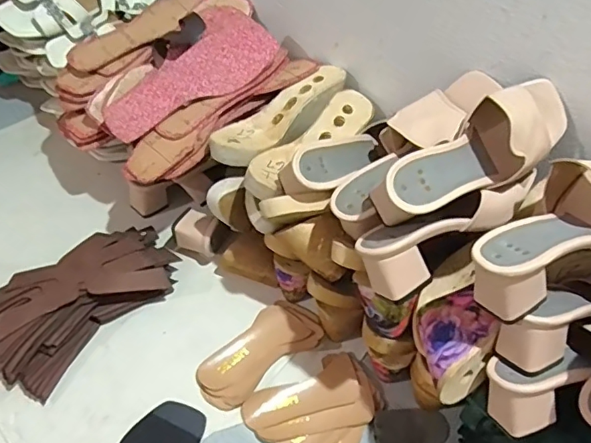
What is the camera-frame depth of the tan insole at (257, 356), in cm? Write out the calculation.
Edge pixels: (202, 396), (312, 311)
Actual span parallel to the image plane ≈ 18.7 cm
Apparent span = √((312 - 202)² + (396 - 311)²) = 139 px
Focal length ≈ 520 px
Depth = focal length × actual span / apparent span = 520 × 18.7 / 139 = 70.0 cm
